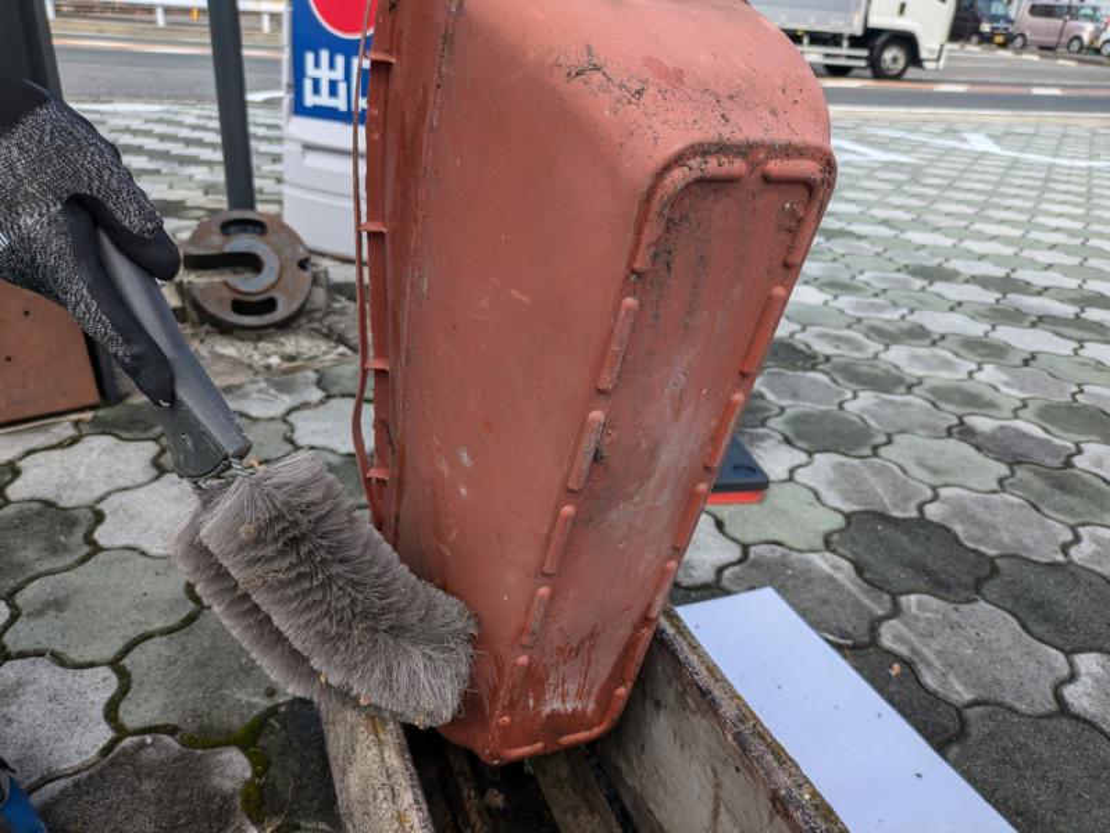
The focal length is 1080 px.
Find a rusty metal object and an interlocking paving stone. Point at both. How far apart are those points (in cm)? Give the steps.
Rusty metal object: pixel (264, 265), depth ≈ 163.9 cm
Interlocking paving stone: pixel (968, 651), depth ≈ 114.1 cm
Gap in the image plane ≈ 100.0 cm
Depth gap = 163.9 − 114.1 = 49.8 cm
Distance = √(gap in the image plane² + depth gap²) = √(100.0² + 49.8²) = 111.7 cm
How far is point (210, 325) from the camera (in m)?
1.631
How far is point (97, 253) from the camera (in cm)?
69.9
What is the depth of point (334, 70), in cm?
186.2
